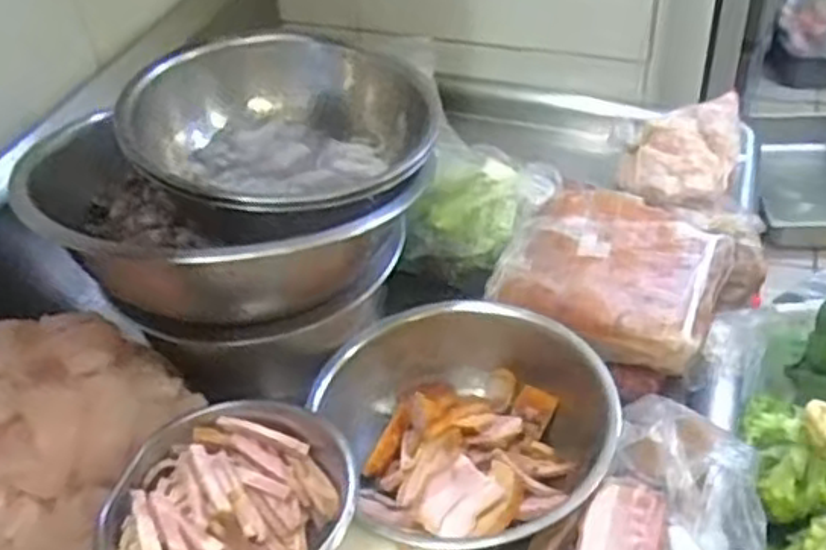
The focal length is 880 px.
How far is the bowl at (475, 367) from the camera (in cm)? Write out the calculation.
Edges: (306, 405), (620, 405)
Actual size ≈ 26.8 cm
Size in the image = 620 - 306 = 314 px
Distance = focal length * actual size / size in the image = 880 * 26.8 / 314 = 75.1 cm
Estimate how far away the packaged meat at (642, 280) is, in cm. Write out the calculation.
Edges: (506, 246), (751, 303)
Actual size ≈ 24.3 cm
Size in the image = sqrt((751 - 506)^2 + (303 - 246)^2) = 252 px
Distance = focal length * actual size / size in the image = 880 * 24.3 / 252 = 84.9 cm
